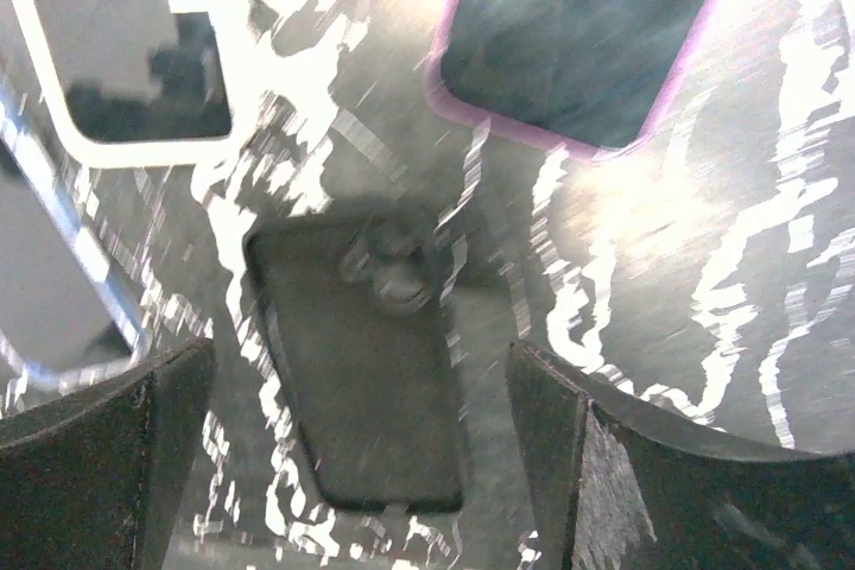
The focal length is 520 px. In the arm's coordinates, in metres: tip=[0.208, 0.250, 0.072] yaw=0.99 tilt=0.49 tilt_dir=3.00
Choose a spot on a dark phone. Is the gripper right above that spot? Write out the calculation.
Dark phone: pixel (344, 272)
Where the gripper would land: (396, 274)
Offset right in the picture ≈ -0.021 m
Offset up in the picture ≈ -0.001 m
Picture right, in the arm's axes = (cos(yaw), sin(yaw)) = (cos(0.99), sin(0.99)) = (0.549, 0.836)
Picture up, in the arm's axes = (-sin(yaw), cos(yaw)) = (-0.836, 0.549)
Move = offset right · picture right + offset up · picture up = -0.021 · (0.549, 0.836) + (-0.001) · (-0.836, 0.549) = (-0.011, -0.018) m
Target = tip + move = (0.208, 0.250) + (-0.011, -0.018) = (0.197, 0.232) m
Length of the move = √((-0.011)² + (-0.018)²) = 0.021 m
Lined up (within 0.02 m)? 0.021 ≥ 0.02, so no
